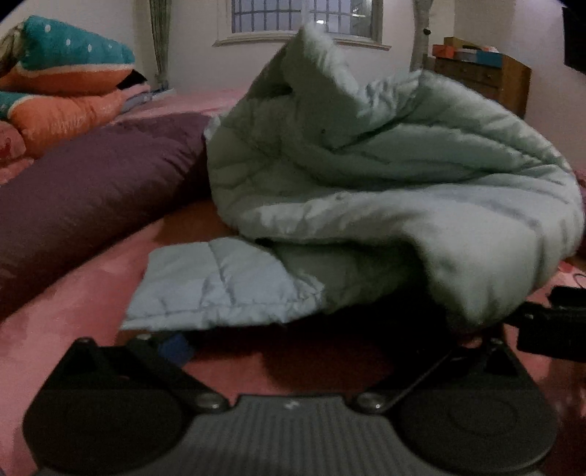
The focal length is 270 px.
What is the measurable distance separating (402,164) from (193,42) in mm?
2499

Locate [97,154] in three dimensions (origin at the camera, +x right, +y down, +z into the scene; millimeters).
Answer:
(-219, -118, 240)

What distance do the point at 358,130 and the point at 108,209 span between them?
0.705 ft

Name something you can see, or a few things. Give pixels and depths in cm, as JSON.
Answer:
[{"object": "pink bed", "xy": [66, 322], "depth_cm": 16.4}, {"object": "dark purple quilt", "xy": [91, 190], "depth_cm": 19.0}, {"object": "big pale-green quilted jacket", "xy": [384, 175], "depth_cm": 20.1}, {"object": "wooden dresser", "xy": [487, 80], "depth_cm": 114.8}]

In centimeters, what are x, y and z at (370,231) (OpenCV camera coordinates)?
(3.7, -1.2, 12.4)

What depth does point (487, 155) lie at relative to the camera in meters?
0.164

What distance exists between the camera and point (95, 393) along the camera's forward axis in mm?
53

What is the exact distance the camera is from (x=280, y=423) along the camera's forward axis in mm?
54

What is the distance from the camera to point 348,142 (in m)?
0.188

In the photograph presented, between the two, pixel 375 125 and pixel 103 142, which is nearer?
pixel 375 125

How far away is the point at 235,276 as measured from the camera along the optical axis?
0.511 feet

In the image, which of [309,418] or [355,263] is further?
[355,263]

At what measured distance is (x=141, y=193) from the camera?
0.220 m

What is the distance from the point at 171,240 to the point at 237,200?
0.229 ft

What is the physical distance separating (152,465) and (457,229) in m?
0.120

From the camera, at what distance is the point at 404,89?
0.532 ft

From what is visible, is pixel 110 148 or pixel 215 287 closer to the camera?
pixel 215 287

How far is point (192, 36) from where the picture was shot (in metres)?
1.663
